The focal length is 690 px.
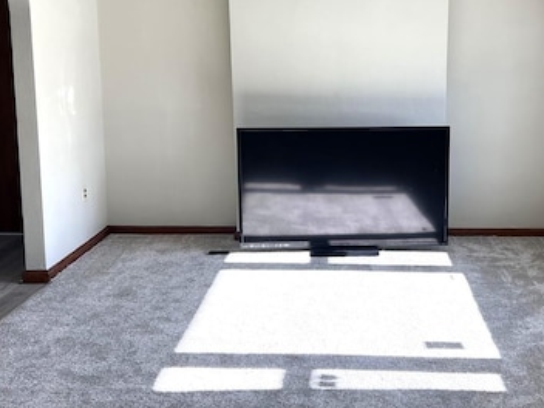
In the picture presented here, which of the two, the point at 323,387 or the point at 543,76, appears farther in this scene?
the point at 543,76

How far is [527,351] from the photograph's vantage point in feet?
11.1

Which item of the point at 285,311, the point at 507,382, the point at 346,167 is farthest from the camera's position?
the point at 346,167

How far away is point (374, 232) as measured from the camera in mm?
4984

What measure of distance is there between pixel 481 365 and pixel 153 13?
361 centimetres

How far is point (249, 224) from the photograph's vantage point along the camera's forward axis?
16.5ft

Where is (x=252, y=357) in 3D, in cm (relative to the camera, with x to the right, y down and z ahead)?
(-9, 76, 350)

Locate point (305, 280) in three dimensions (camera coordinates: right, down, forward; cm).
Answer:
(22, 50, 454)

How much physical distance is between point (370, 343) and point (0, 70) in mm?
3689

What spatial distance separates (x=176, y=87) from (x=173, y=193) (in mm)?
851

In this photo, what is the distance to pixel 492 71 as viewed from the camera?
5123 millimetres

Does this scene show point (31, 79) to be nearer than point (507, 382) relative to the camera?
No

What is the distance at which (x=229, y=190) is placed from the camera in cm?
559

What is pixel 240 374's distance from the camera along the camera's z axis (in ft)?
10.9

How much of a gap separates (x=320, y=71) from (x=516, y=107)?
1.55 meters

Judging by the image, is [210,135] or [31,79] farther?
[210,135]

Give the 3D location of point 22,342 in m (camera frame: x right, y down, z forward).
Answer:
(-1.27, 0.71, 3.79)

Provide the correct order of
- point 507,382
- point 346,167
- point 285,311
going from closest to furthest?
point 507,382
point 285,311
point 346,167

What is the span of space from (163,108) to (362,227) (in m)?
1.83

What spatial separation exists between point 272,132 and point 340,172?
0.56m

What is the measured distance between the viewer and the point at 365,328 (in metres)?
3.77

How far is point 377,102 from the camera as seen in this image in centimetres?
511

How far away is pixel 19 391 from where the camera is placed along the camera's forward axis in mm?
3265
